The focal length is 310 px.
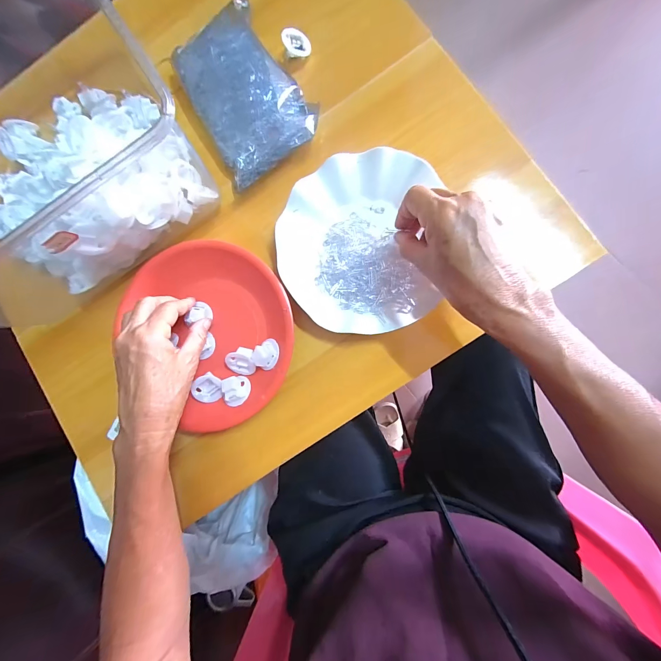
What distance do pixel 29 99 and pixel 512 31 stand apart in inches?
57.24

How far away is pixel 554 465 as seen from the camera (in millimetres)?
408

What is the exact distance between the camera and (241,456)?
341 mm

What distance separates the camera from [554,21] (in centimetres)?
102.8

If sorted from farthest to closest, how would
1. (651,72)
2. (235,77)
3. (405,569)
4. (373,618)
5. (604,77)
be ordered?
(604,77) → (651,72) → (235,77) → (405,569) → (373,618)

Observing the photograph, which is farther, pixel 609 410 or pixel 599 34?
pixel 599 34

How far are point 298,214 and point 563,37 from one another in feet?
4.468

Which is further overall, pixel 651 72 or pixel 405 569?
pixel 651 72

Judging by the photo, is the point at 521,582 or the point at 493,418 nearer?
the point at 521,582

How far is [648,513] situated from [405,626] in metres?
0.197

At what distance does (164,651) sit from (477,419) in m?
0.405

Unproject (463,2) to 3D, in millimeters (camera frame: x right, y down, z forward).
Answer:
(466, -1151, 1096)

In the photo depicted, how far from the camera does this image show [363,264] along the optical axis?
0.317 metres

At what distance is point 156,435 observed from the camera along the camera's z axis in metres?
0.258

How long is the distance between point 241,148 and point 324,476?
0.396 m

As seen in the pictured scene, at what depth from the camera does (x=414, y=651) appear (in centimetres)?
21.2

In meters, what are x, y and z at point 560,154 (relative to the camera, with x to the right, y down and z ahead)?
(0.839, -0.641, 1.139)

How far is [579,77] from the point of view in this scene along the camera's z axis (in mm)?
1050

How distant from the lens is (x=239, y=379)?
0.335m

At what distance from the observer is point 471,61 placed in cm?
120.8

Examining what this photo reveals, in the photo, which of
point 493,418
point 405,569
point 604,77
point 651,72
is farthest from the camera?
point 604,77

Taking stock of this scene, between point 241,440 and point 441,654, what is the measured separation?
23.9 cm

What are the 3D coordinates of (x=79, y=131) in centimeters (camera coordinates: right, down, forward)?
(-23.4, -18.6, 29.1)
